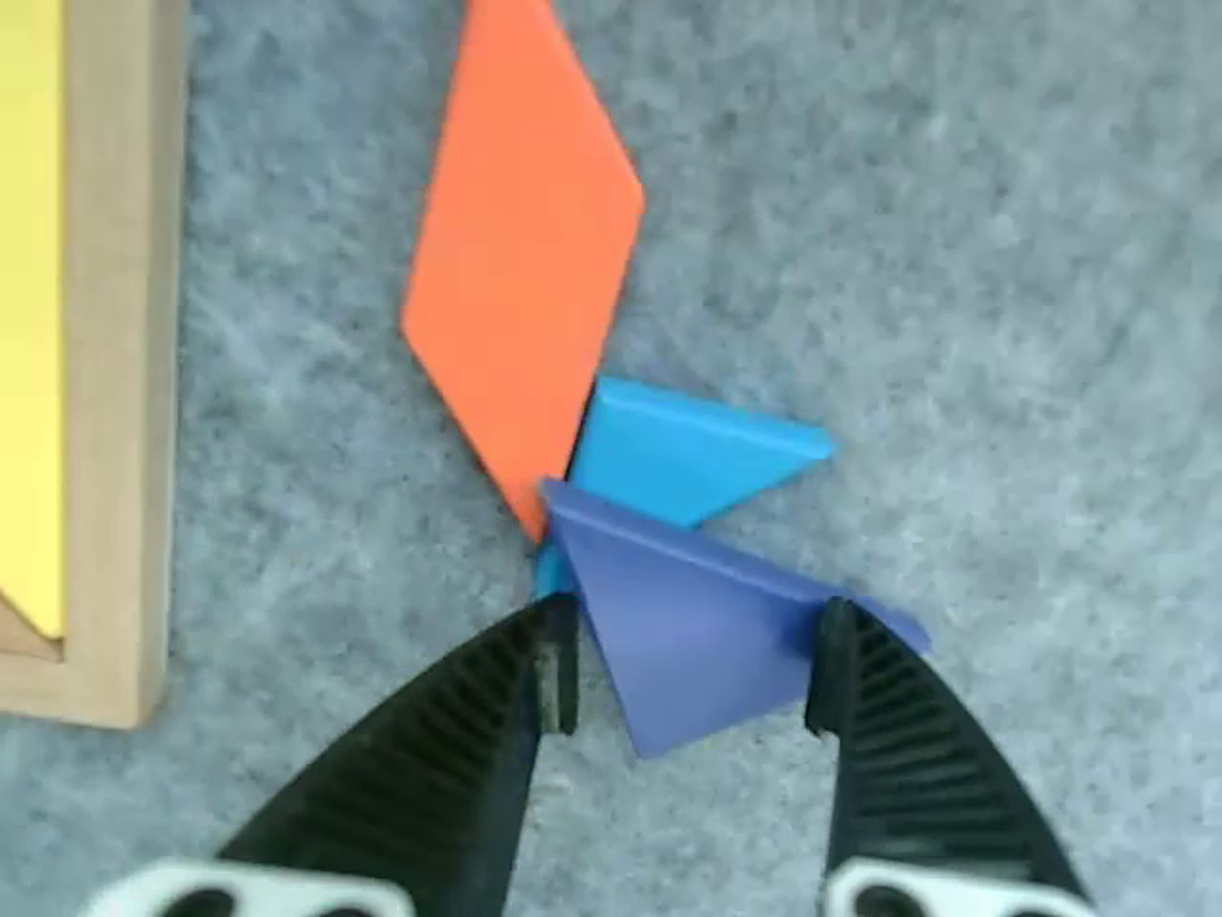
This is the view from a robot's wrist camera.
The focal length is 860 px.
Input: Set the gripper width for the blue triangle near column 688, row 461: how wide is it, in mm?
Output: approximately 17 millimetres
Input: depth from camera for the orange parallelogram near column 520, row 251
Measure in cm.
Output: approximately 10.5 centimetres
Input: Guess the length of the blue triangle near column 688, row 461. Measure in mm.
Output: approximately 27 millimetres
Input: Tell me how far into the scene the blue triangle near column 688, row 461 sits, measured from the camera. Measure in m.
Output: approximately 0.115 metres
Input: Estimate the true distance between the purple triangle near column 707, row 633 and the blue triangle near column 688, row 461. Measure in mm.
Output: approximately 25 millimetres
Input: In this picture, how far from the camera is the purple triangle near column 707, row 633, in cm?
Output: approximately 12.0 centimetres
